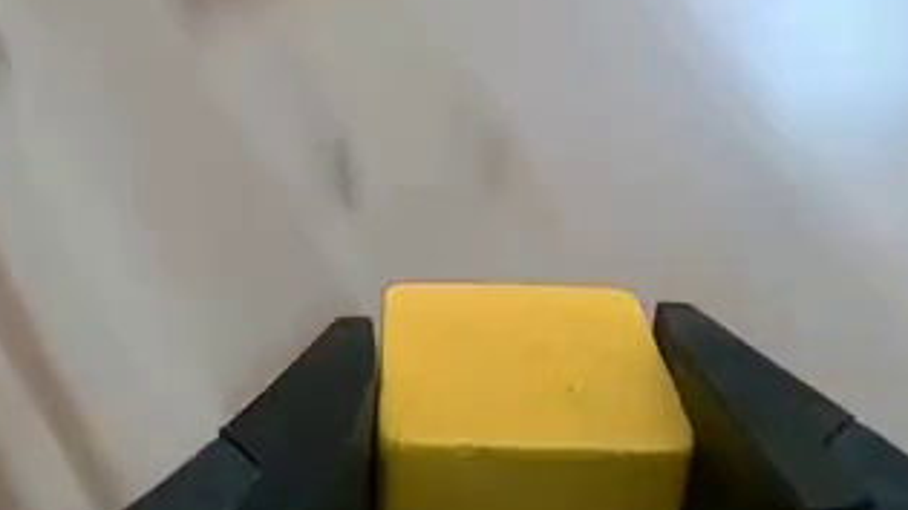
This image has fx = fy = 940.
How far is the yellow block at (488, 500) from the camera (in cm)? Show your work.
Physical size: about 2.6 cm
Endpoints: (382, 497), (678, 506)
Size in the image = sqrt((678 - 382)^2 + (506 - 497)^2) = 296 px
Distance = focal length * physical size / size in the image = 940 * 2.6 / 296 = 8.3 cm
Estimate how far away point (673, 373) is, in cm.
8.9
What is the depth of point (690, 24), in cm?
19.1
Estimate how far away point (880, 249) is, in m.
0.179
